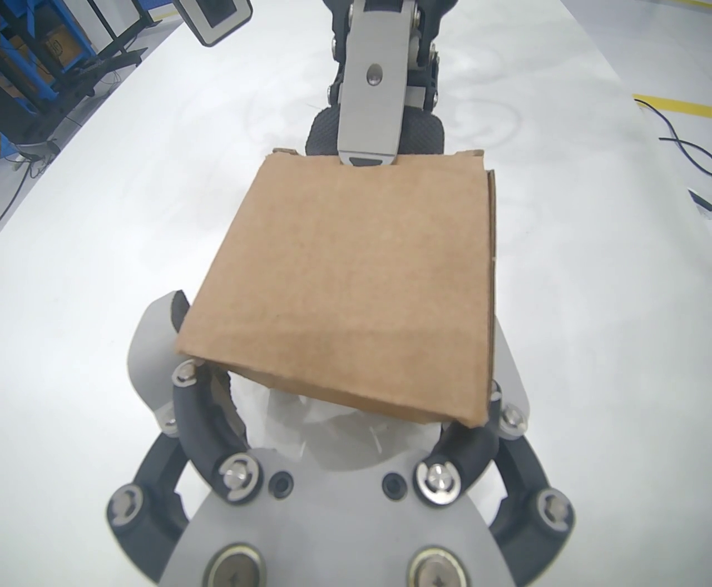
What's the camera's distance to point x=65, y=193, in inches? It's roughly 9.5 in from the lens.
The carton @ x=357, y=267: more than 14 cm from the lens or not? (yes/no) No.
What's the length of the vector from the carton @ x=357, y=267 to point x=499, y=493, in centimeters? Close to 11.9 cm.
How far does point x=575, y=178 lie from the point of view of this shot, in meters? That's 0.181 m.
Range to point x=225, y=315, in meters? It's 0.078 m away.
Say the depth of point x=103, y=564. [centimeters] About 11.2 cm from the camera.
